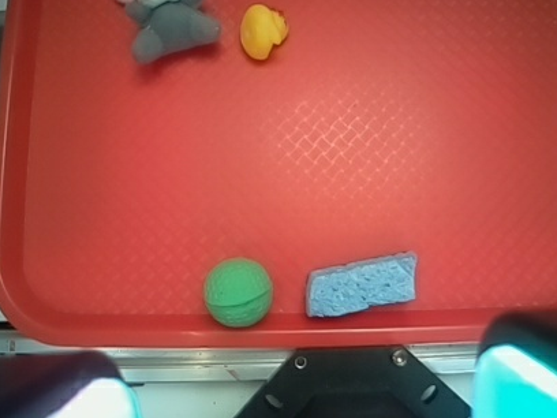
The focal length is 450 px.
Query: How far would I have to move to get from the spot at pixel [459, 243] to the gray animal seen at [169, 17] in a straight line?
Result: 0.235 m
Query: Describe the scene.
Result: A red tray with a textured surface holds a few small objects. A gray toy and a yellow toy sit near the top, while a green ball and a blue sponge lie near the bottom edge. Parts of the gripper show along the bottom of the view.
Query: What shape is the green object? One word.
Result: Round
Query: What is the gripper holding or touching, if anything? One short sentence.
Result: The gripper isn't holding anything.
